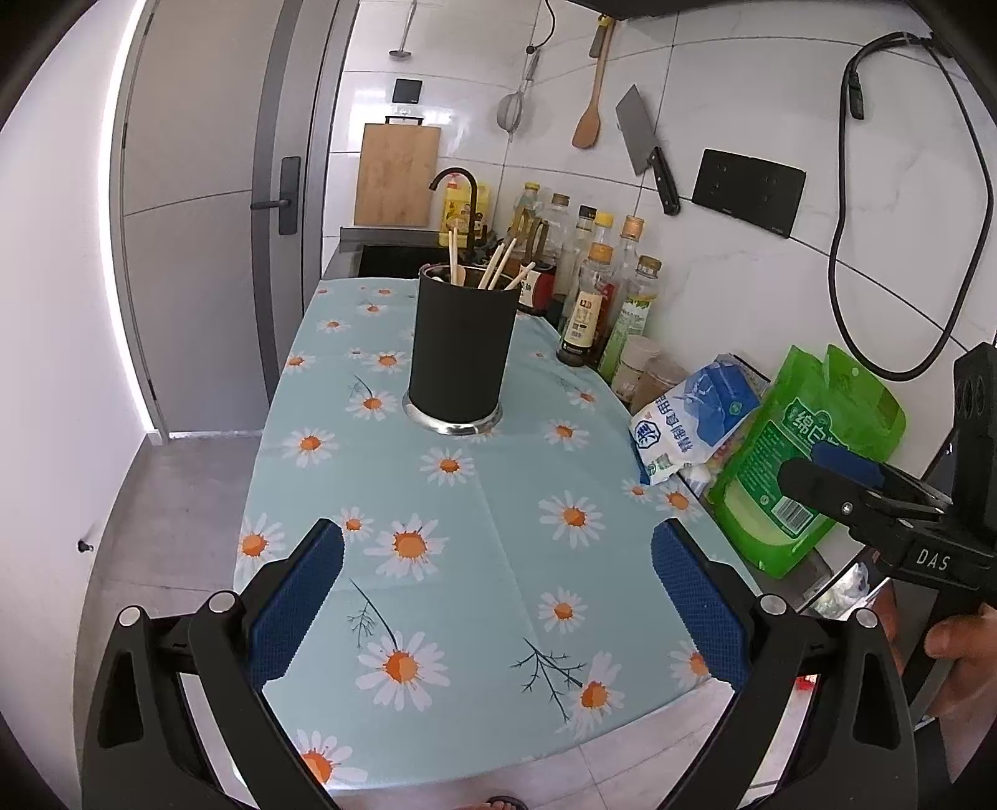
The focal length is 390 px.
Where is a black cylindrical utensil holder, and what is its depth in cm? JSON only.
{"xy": [462, 324], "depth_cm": 36.0}
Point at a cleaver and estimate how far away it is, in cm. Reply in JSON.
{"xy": [631, 113], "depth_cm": 50.1}
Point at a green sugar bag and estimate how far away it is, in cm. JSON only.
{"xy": [766, 516], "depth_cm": 32.0}
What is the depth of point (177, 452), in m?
1.33
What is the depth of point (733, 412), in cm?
35.9
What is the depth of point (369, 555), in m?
0.28
